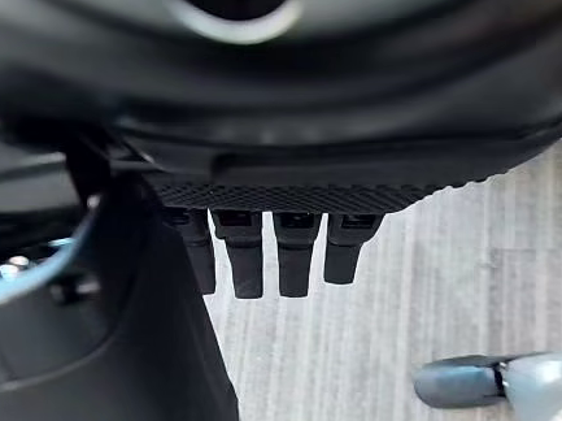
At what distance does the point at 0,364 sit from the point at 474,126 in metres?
0.077

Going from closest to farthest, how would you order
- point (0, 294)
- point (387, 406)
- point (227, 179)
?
point (0, 294) < point (227, 179) < point (387, 406)

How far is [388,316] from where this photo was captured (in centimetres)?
57.7

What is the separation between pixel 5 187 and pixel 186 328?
1.36 inches

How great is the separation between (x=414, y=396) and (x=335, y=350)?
0.430ft

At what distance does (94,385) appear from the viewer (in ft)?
0.175

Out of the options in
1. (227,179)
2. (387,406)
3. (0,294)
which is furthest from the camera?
(387,406)

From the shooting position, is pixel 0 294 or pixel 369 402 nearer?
pixel 0 294

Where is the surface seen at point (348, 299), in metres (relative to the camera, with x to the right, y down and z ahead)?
(0.107, 0.142, 0.607)

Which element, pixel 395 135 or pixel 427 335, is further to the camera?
pixel 427 335

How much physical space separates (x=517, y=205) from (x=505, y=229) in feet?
0.127

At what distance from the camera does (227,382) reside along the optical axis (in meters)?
0.087

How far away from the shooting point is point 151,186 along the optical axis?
0.071m

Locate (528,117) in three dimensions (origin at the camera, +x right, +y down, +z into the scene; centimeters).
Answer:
(4.0, -1.5, 6.5)

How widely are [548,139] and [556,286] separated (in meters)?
0.568

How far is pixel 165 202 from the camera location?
0.261 ft

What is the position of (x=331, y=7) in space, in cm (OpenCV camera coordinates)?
(0.6, -2.5, 5.2)

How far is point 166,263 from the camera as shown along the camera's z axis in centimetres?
6.7

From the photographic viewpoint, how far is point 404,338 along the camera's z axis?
562mm

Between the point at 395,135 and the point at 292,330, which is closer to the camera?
the point at 395,135

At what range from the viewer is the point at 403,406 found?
21.08 inches

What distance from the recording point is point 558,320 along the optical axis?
50.8cm
